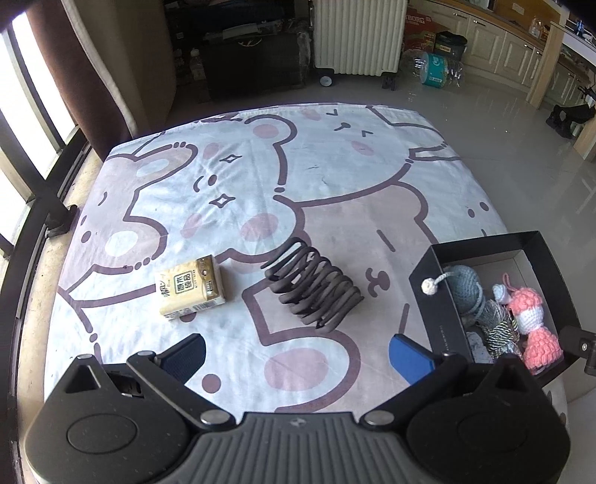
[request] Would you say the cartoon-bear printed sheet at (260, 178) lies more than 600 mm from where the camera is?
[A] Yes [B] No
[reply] [B]
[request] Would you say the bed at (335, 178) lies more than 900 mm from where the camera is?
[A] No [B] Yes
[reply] [A]
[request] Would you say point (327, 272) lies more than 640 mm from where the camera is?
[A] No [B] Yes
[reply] [A]
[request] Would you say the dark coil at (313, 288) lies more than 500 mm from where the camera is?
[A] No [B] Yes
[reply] [A]
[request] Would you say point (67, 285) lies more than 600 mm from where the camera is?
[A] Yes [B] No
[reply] [B]
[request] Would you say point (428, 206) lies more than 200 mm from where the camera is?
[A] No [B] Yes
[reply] [B]
